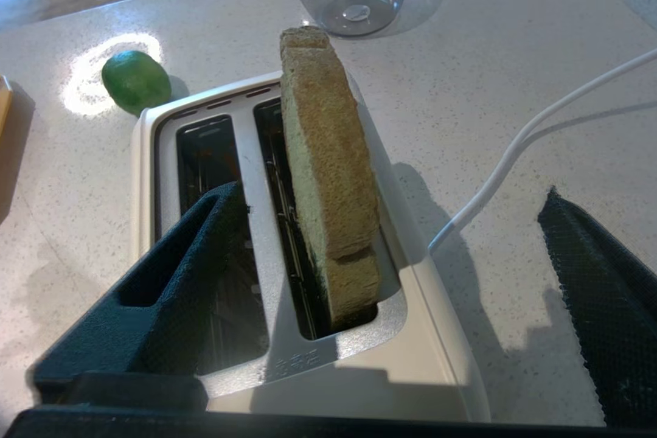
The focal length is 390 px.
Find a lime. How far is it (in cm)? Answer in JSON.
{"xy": [136, 81], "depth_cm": 39.8}
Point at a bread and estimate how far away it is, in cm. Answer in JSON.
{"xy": [333, 181], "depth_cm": 10.4}
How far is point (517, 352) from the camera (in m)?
0.285
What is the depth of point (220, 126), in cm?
20.5
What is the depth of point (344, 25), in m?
0.465
